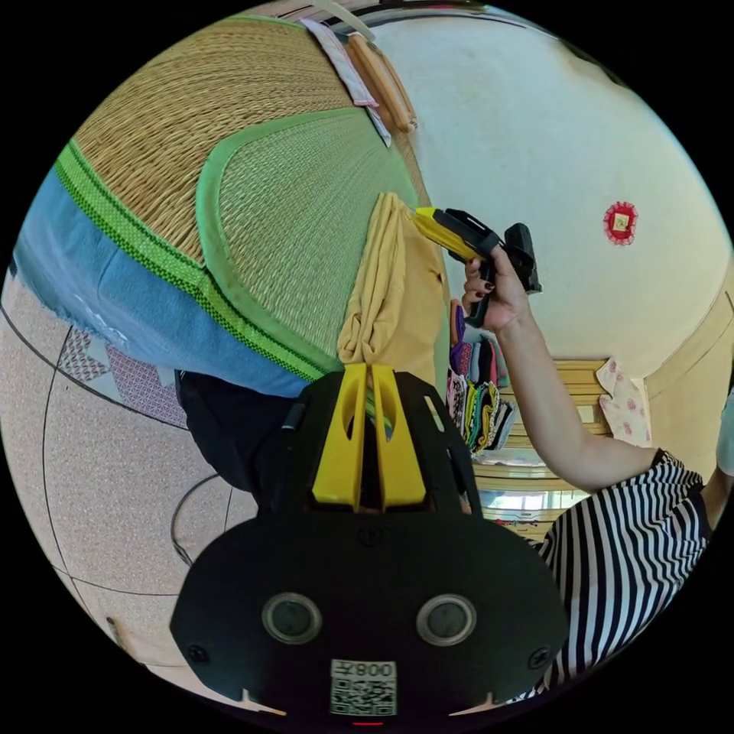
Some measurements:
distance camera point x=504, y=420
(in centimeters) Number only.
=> 191.3
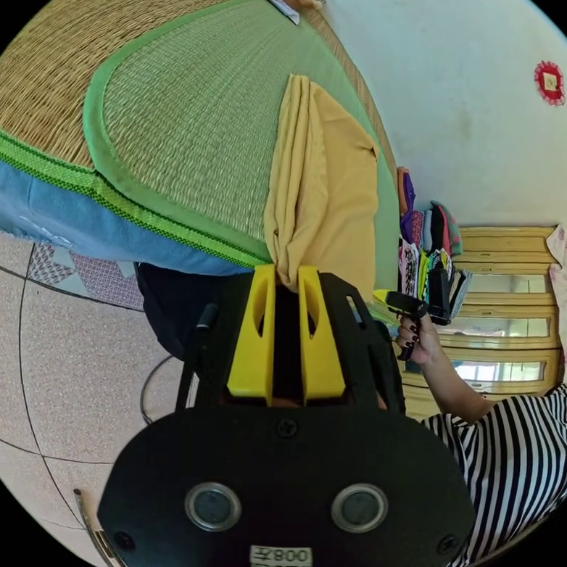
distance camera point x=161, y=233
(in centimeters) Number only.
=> 17.2
